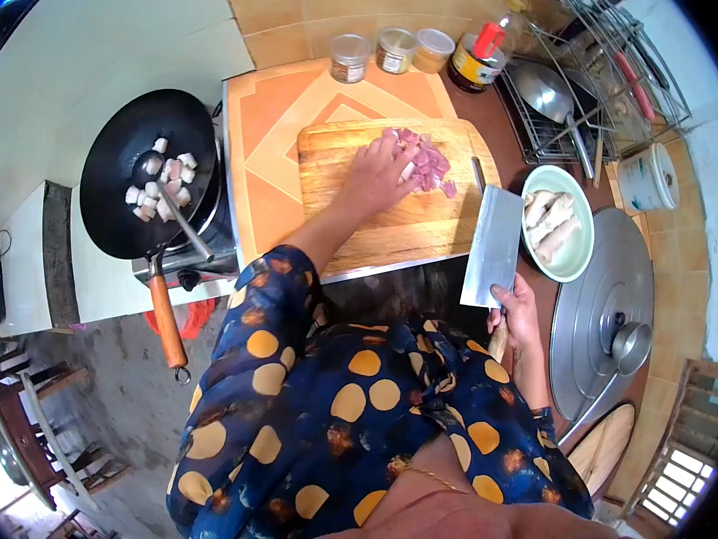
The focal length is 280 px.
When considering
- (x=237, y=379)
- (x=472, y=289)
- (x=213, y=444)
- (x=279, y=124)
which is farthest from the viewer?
(x=279, y=124)

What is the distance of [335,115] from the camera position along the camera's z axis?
1.612 feet

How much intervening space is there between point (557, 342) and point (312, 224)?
63.6 centimetres

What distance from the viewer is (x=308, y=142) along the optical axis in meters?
0.467

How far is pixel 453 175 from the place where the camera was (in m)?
0.492

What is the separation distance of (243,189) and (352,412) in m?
0.442

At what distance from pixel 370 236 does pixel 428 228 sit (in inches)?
4.27

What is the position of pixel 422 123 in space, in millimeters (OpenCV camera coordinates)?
(132, -288, 487)

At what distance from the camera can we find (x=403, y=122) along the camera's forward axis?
1.601 feet

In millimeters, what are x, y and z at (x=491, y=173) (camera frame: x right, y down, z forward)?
(275, -195, 499)

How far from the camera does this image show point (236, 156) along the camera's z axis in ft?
1.563

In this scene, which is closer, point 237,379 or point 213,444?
point 213,444

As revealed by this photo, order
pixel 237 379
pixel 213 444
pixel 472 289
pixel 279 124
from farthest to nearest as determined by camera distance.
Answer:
pixel 279 124
pixel 472 289
pixel 237 379
pixel 213 444

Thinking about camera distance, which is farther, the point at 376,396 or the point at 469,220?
the point at 469,220

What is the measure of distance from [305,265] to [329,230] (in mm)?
68

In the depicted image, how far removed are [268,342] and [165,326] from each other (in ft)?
0.738

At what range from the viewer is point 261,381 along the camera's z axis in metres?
0.202

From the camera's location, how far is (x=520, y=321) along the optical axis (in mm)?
332

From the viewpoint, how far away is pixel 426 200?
490 mm

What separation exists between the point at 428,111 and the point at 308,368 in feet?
2.287

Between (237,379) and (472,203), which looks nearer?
(237,379)

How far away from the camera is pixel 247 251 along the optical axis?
46.9cm

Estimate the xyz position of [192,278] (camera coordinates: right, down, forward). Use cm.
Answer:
(-35.3, 2.1, 51.3)
